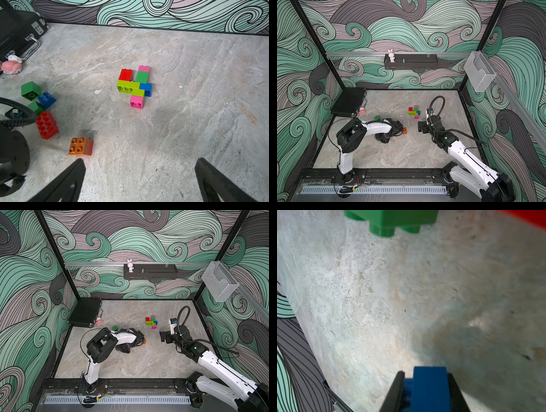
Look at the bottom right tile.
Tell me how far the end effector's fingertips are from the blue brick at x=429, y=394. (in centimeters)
2.7
